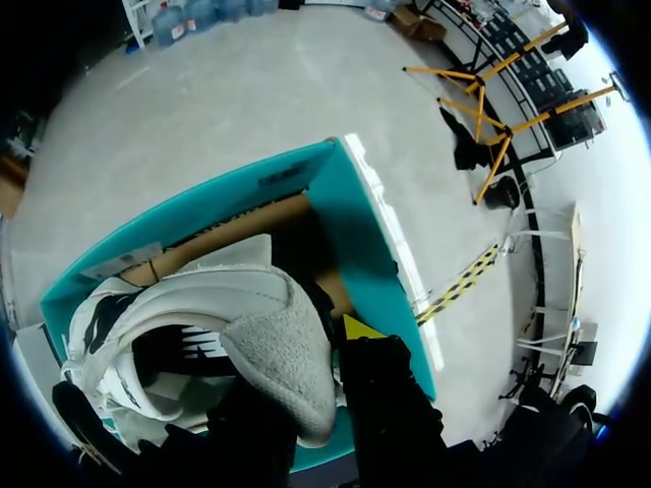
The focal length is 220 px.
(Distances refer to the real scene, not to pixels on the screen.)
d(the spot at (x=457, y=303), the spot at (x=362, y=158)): 1208 millimeters
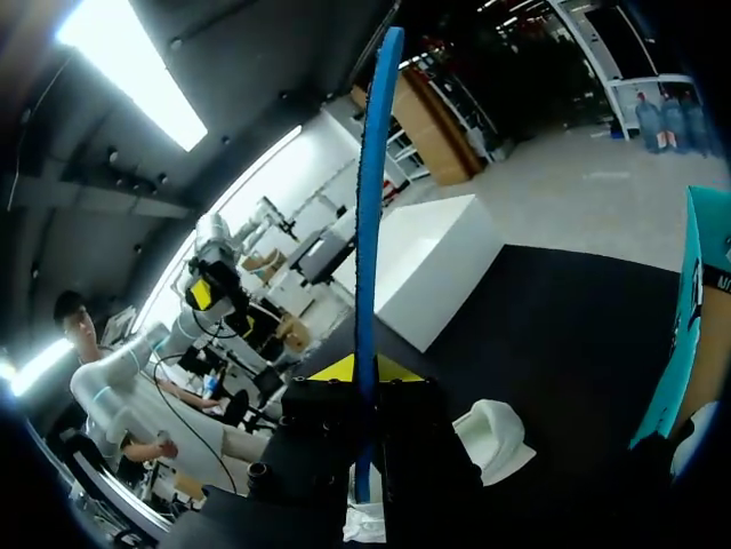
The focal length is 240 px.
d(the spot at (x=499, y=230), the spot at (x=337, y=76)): 4188 millimeters
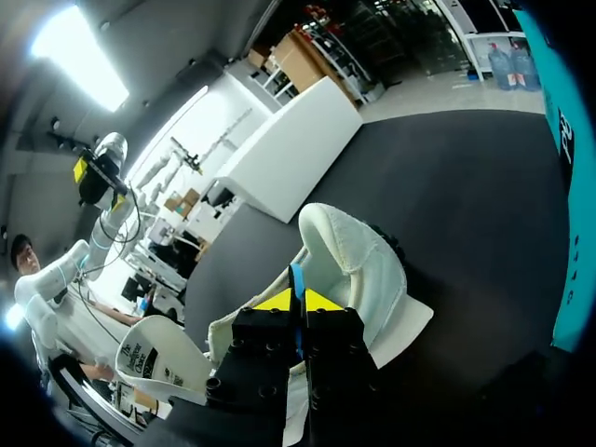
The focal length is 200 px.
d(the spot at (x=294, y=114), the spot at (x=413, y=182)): 239 millimeters
